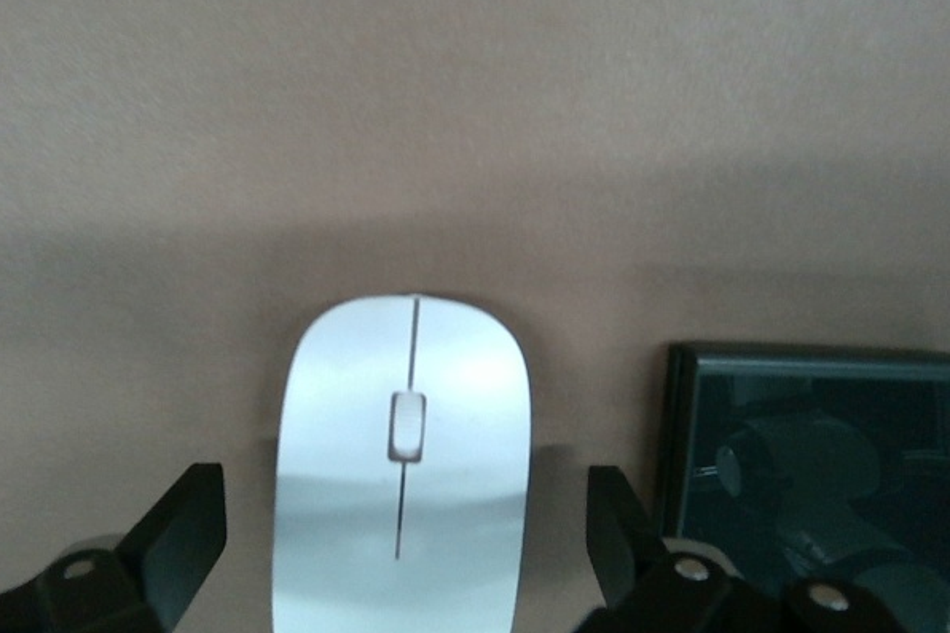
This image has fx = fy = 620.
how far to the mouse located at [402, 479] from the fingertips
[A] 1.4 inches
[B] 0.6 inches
[A] 1.4 inches
